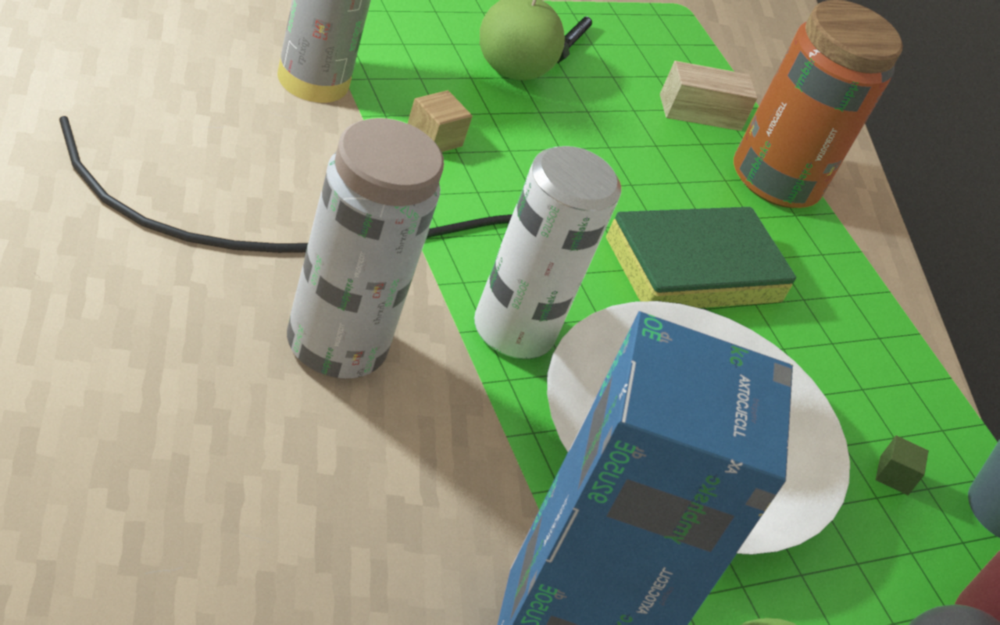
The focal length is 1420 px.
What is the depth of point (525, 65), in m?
1.048
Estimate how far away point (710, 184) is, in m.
1.057
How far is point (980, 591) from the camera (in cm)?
80.3
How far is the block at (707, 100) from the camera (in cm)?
107.1
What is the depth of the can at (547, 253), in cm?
82.3
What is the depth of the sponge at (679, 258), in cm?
101.9
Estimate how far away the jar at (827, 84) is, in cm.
100.3
